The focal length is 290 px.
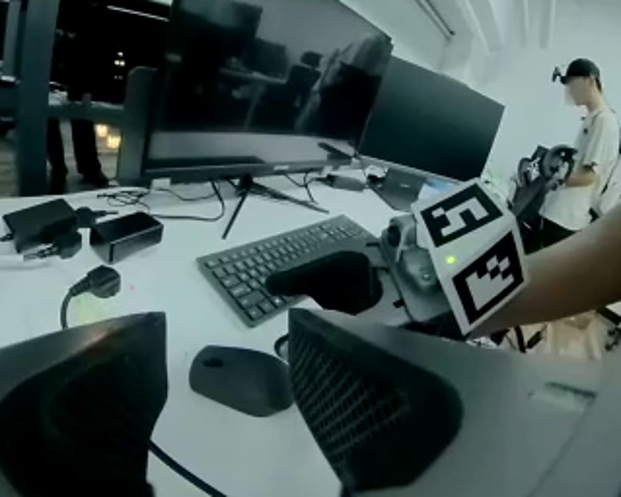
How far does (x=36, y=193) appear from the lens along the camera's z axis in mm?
575

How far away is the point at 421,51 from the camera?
1733 mm

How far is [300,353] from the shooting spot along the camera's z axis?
0.107 m

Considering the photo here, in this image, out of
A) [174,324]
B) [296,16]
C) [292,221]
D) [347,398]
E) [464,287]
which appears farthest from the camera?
[292,221]

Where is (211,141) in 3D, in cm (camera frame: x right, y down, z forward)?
(-15.5, -16.8, 42.5)

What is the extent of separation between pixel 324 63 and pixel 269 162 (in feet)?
0.761

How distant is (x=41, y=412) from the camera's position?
0.046m

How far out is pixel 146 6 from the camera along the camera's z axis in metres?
0.498

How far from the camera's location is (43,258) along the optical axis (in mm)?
279

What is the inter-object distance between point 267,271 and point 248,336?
0.386ft

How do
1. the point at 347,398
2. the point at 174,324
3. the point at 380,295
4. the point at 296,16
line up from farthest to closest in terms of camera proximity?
1. the point at 296,16
2. the point at 174,324
3. the point at 380,295
4. the point at 347,398

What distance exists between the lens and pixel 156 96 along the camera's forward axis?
31.2cm

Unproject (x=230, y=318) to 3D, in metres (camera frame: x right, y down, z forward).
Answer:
(-0.098, 0.092, 0.375)

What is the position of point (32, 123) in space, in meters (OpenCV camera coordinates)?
(-0.675, -0.272, 0.467)

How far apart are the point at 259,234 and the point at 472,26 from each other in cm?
239.8

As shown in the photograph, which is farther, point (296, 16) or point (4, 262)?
point (296, 16)

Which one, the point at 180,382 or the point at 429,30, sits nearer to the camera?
the point at 180,382

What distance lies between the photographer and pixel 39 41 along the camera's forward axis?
36.9cm

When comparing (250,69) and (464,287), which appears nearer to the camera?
(464,287)

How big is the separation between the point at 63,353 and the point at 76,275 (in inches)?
12.93

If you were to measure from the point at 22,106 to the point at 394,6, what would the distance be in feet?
5.679

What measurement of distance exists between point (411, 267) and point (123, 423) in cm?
20.6

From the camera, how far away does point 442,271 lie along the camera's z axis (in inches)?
7.69
